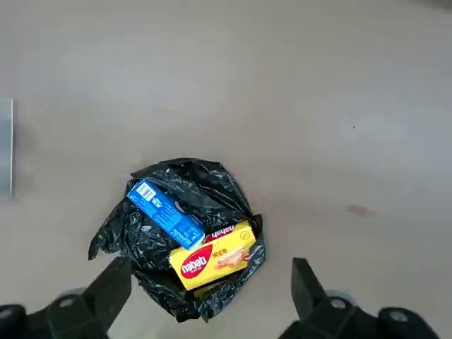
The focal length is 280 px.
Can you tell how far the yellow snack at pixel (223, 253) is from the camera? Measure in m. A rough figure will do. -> 0.62
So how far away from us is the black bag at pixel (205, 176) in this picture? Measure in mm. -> 589
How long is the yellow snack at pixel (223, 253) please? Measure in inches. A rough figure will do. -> 8
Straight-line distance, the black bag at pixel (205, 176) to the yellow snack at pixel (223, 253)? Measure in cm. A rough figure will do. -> 18
